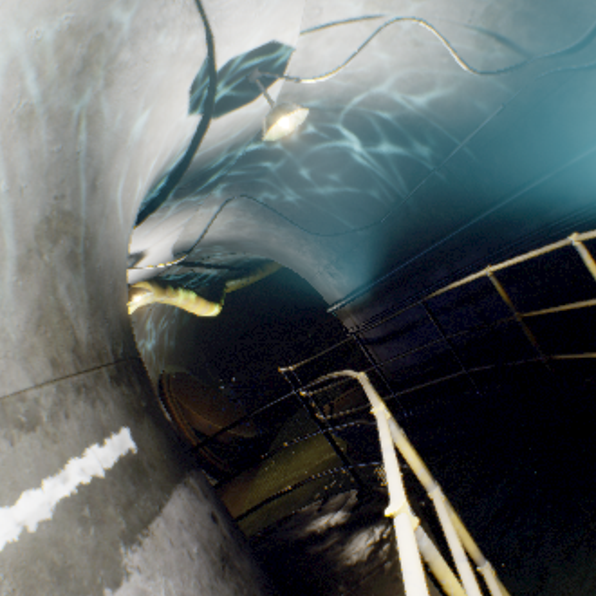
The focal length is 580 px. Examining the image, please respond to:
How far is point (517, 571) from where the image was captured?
15.2ft

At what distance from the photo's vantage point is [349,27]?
202 inches

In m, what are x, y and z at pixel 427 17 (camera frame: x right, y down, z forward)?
(1.13, -2.39, 4.91)

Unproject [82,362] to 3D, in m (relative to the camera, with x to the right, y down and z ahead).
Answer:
(-1.20, 0.37, 3.45)

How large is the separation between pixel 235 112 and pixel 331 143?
182 centimetres

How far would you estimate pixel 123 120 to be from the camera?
157 inches

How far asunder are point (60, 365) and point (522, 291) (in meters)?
5.58

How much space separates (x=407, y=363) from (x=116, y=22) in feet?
22.5

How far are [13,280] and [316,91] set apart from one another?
4131mm

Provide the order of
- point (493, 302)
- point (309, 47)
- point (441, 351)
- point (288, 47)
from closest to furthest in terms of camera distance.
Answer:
point (288, 47)
point (309, 47)
point (493, 302)
point (441, 351)

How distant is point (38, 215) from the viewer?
319 cm

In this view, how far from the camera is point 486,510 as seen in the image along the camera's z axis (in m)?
5.88

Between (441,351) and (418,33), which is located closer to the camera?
(418,33)

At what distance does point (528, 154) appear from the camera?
18.9 ft

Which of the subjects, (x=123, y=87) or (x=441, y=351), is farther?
(x=441, y=351)

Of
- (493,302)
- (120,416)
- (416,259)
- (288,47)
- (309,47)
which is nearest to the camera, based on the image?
(120,416)

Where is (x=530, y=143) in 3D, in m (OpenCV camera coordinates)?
(2.37, -1.56, 5.65)

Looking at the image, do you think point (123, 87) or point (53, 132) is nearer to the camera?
point (53, 132)

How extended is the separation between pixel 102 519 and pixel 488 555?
378 centimetres

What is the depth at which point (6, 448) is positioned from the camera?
2.51 metres

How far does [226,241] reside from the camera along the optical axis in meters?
9.80

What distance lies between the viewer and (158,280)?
1041 centimetres

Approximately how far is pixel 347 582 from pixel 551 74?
4488mm
